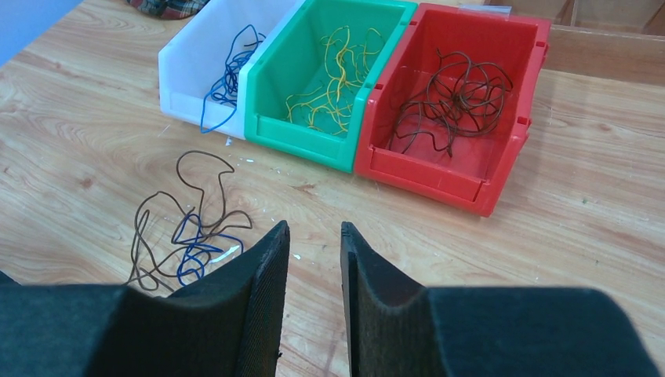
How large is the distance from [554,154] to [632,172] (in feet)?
0.200

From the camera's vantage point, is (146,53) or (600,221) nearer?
(600,221)

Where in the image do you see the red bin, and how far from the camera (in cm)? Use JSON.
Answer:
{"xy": [438, 177], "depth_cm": 27.3}

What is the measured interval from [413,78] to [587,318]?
0.358 metres

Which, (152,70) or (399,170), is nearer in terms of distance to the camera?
(399,170)

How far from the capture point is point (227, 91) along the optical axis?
426 millimetres

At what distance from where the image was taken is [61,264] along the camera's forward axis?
33.8cm

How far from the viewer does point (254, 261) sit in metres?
0.096

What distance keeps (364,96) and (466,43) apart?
0.136m

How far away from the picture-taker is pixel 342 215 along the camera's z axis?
31.7cm

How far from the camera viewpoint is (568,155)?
312 millimetres

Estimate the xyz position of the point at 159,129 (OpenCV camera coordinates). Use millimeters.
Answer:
(-211, -71, 416)

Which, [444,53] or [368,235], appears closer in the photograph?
[368,235]

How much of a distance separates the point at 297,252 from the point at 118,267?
18.0 cm

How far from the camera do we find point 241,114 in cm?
33.6

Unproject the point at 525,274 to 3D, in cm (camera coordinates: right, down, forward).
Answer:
(15.5, 6.9, 26.5)

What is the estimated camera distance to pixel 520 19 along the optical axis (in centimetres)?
30.0

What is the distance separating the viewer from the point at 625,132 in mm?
314
